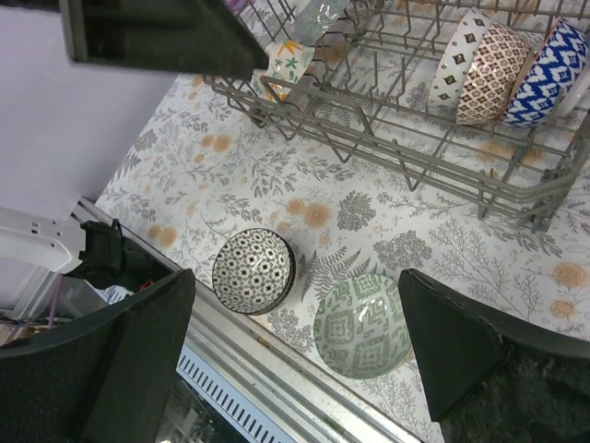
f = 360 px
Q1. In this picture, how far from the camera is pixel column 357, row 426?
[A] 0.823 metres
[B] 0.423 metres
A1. [B] 0.423 metres

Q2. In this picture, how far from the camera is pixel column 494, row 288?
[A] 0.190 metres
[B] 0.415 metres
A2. [B] 0.415 metres

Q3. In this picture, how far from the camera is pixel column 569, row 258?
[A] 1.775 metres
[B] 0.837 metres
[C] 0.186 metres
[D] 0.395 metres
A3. [D] 0.395 metres

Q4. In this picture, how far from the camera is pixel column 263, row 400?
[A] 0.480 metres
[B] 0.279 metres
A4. [A] 0.480 metres

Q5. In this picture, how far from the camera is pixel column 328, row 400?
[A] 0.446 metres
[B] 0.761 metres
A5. [A] 0.446 metres

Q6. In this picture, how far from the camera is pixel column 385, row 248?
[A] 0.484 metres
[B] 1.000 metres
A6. [A] 0.484 metres

